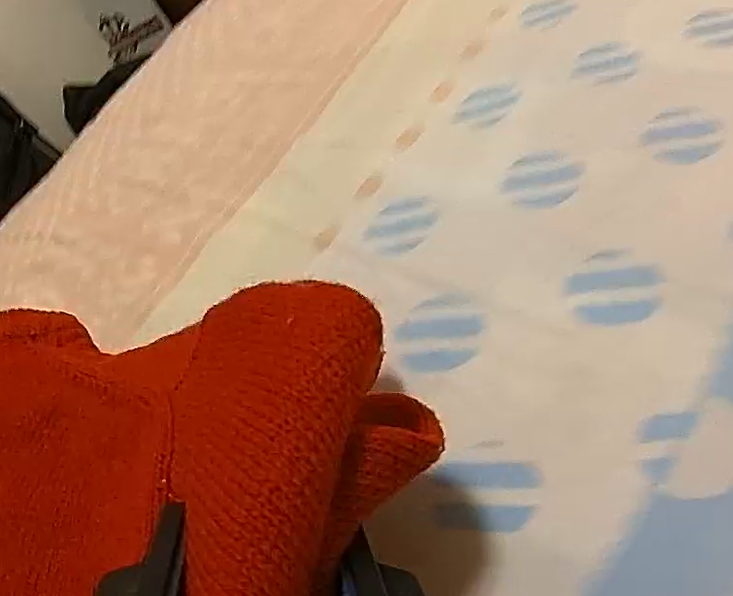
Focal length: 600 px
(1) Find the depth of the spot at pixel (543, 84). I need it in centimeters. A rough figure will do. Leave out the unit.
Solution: 22
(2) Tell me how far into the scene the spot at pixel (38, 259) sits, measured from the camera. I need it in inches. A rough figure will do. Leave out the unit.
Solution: 14
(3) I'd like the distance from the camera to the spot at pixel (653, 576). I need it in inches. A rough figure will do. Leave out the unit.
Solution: 4
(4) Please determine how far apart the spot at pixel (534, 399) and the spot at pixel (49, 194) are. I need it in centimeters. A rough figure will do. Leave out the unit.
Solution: 42
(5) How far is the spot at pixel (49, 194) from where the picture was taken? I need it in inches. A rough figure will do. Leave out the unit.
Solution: 17
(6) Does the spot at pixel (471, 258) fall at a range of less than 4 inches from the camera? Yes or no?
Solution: no
